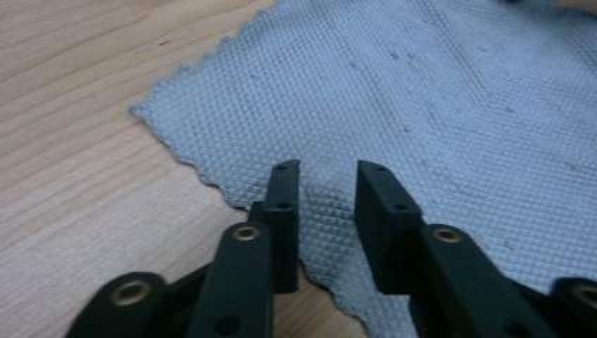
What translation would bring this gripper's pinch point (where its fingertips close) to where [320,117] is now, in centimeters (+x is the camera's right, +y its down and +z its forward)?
(-0.1, -2.8, 0.7)

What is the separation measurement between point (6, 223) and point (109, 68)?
0.232 ft

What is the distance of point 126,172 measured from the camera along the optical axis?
11.2 centimetres

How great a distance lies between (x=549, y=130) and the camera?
138mm

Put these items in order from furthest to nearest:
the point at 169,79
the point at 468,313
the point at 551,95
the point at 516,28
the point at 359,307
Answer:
the point at 516,28 > the point at 551,95 > the point at 169,79 > the point at 359,307 > the point at 468,313

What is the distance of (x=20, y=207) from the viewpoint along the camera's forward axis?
102 mm

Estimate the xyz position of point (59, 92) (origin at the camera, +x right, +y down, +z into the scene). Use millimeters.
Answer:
(-97, -31, 123)

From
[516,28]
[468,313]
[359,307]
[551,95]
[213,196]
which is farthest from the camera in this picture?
[516,28]

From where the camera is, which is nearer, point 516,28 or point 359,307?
point 359,307

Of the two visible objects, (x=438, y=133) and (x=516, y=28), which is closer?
(x=438, y=133)

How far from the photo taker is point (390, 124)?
0.124m

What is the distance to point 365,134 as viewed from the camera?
120 millimetres

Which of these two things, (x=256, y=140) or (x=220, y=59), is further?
(x=220, y=59)

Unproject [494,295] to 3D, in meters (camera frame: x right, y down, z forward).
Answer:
(0.033, 0.021, 0.051)

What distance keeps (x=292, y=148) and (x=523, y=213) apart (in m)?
0.084

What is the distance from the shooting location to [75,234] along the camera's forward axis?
0.329 feet

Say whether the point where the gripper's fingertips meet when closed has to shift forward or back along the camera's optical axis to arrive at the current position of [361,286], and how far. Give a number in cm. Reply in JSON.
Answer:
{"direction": "back", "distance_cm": 2.6}

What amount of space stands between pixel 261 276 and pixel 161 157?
80 mm

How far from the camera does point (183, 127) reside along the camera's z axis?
0.106 m

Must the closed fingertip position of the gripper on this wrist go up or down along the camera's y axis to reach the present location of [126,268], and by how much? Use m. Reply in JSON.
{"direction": "down", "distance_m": 0.025}

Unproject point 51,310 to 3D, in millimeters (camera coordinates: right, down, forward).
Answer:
(-74, 42, 90)

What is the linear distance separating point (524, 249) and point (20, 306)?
6.15 inches

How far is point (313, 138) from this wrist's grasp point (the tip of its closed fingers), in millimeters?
19

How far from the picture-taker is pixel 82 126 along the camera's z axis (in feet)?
0.386

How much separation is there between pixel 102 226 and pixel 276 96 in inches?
3.06

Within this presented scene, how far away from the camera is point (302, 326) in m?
0.085

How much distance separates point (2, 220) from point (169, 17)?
0.110m
